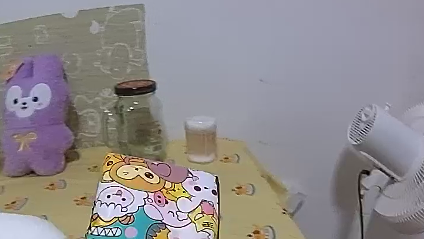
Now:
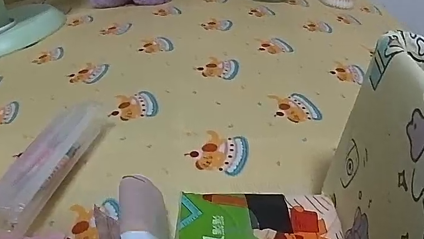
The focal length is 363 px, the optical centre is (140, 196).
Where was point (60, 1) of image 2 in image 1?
out of view
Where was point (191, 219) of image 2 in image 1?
out of view
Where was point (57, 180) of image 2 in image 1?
out of view
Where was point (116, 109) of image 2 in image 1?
out of view
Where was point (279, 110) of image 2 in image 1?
out of view
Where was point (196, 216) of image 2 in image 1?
out of view
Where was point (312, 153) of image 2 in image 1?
out of view
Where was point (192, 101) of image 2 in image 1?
out of view
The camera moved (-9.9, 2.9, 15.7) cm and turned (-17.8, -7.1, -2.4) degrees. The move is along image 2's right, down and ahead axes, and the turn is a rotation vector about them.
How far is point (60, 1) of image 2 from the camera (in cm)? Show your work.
In image 1: out of view, so can't triangulate
Depth by eye ≈ 52.9 cm
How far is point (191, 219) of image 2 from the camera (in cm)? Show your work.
In image 1: out of view, so can't triangulate
Depth by eye ≈ 15.2 cm
